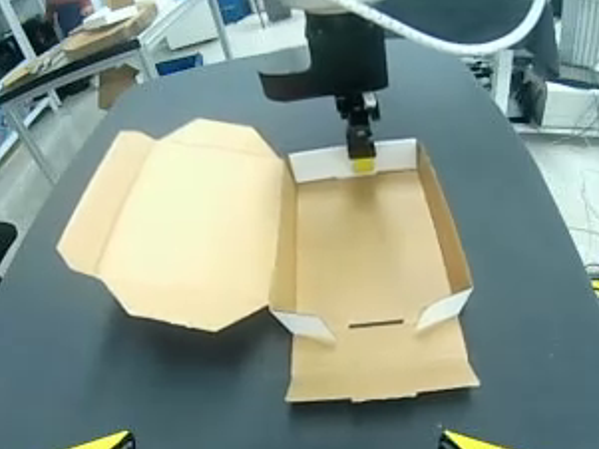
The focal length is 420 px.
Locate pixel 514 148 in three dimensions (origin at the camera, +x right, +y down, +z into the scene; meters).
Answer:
(0.272, -0.107, 0.481)

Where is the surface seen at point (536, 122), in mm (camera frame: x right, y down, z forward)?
(1026, -489, 1594)

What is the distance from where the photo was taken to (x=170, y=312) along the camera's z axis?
28.3 cm

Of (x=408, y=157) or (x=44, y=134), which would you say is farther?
(x=44, y=134)

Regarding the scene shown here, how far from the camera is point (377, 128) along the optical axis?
548mm

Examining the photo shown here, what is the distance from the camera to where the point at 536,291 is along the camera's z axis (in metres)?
0.331

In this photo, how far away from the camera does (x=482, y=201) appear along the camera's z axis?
0.420 meters

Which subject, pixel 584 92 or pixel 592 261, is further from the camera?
pixel 584 92

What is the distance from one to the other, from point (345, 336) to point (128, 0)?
158.4 cm

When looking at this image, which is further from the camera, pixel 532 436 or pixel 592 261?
pixel 592 261

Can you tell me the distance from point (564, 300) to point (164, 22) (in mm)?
1622

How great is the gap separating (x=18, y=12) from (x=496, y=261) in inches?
149.28

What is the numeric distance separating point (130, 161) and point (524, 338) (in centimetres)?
39.2

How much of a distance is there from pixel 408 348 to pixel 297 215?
190mm

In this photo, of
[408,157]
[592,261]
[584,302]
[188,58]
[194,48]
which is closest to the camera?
[584,302]

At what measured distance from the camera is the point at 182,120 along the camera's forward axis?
67.6 cm

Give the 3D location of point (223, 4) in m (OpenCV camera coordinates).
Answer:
(-0.683, -2.131, 3.566)

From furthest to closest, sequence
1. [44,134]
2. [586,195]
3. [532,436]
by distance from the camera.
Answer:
[44,134] > [586,195] > [532,436]

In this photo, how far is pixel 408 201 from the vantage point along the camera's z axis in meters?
0.434

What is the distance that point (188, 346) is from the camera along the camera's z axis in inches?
13.87

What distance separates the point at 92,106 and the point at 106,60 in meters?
1.853

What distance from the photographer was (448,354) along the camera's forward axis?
0.302 meters

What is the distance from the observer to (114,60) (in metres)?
1.315
